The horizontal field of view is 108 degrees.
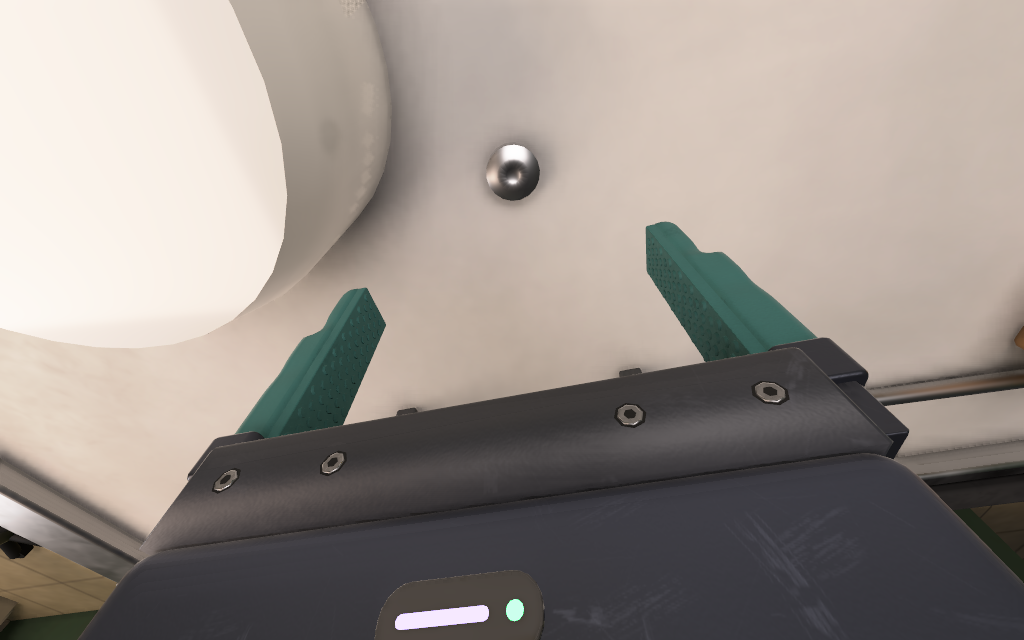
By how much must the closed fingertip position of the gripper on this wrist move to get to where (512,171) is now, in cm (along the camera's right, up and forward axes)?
(0.3, 9.2, 12.4)

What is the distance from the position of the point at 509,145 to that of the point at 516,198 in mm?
38

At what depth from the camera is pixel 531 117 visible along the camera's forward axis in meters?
0.270

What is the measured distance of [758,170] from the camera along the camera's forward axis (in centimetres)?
29.4

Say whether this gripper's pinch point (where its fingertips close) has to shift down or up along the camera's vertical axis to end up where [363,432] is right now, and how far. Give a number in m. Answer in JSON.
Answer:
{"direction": "down", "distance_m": 0.037}

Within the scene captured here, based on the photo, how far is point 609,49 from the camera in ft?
0.813

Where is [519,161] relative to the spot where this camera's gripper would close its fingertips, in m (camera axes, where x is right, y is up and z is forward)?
(0.008, 0.097, 0.118)

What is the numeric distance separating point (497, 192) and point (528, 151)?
3.7 cm

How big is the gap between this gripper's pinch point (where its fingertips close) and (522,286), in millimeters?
200

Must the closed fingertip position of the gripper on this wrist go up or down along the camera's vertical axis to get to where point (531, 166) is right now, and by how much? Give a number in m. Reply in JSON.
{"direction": "up", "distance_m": 0.095}

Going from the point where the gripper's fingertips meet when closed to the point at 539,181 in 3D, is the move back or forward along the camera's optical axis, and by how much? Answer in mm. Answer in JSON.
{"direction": "forward", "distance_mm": 144}

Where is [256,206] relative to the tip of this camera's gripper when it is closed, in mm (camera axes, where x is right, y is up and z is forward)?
(-108, 33, 11)

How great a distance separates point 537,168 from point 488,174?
3.6 cm

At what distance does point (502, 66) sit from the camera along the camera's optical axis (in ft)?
0.827

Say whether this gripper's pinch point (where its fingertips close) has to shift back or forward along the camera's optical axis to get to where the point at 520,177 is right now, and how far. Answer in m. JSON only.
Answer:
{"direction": "forward", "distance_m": 0.125}

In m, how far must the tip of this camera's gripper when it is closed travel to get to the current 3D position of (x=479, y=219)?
0.176

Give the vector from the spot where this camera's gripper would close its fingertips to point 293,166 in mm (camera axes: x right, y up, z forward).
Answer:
(-90, 48, 7)

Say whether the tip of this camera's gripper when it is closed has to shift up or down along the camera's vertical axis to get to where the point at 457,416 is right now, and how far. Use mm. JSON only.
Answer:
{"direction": "down", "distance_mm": 34}

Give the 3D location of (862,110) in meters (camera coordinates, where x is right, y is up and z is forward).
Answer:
(0.254, 0.152, 0.272)

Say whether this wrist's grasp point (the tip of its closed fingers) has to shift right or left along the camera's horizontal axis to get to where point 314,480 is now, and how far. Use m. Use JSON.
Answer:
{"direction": "left", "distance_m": 0.030}
